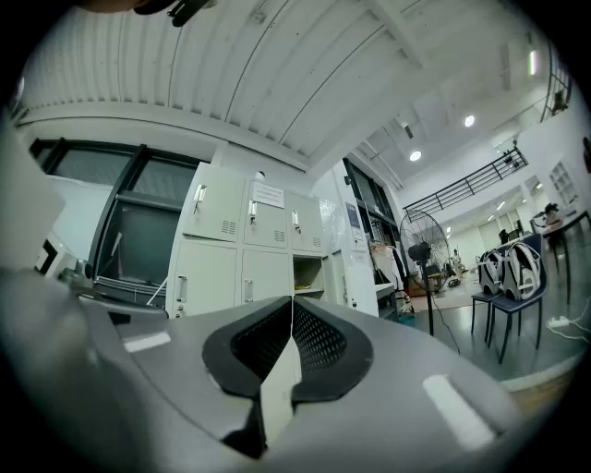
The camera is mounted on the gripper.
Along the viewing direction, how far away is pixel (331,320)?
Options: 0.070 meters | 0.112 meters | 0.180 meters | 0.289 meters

0.070 meters

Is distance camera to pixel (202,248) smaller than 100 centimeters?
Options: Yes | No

Yes

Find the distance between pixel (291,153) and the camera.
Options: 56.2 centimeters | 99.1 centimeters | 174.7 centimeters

174.7 centimeters

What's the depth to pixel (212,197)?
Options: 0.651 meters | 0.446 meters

0.651 meters

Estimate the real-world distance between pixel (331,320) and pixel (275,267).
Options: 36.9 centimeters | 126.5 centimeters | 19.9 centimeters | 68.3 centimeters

68.3 centimeters

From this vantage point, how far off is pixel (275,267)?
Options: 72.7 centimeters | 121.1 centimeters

72.7 centimeters

